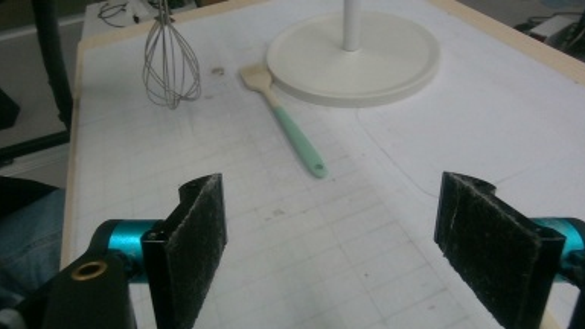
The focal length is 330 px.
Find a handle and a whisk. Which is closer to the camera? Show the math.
Handle: pixel (300, 142), depth ≈ 30.8 cm
Whisk: pixel (169, 70), depth ≈ 42.6 cm
Compare the depths: 30.8 < 42.6
Closer to the camera: handle
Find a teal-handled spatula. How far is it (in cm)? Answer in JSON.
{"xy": [255, 73], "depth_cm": 39.3}
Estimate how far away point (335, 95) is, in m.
0.342
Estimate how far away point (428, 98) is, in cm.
34.3
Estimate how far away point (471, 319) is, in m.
0.200
